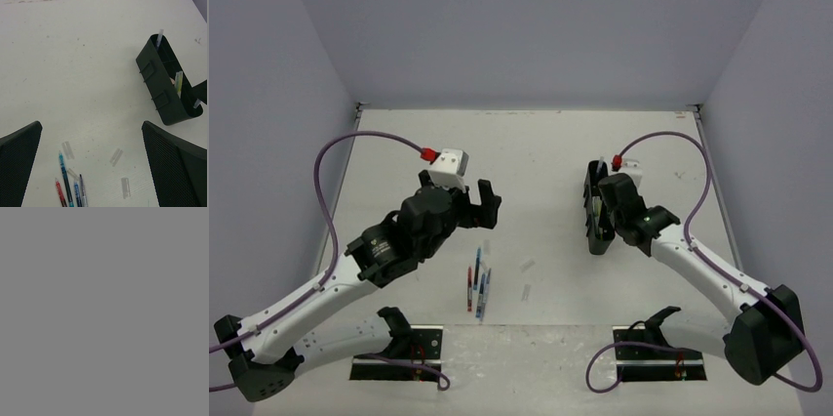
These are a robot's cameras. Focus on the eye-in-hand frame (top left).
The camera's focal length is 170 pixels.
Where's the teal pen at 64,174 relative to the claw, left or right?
Left

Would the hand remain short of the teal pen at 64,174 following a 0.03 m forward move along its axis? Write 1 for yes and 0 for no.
1

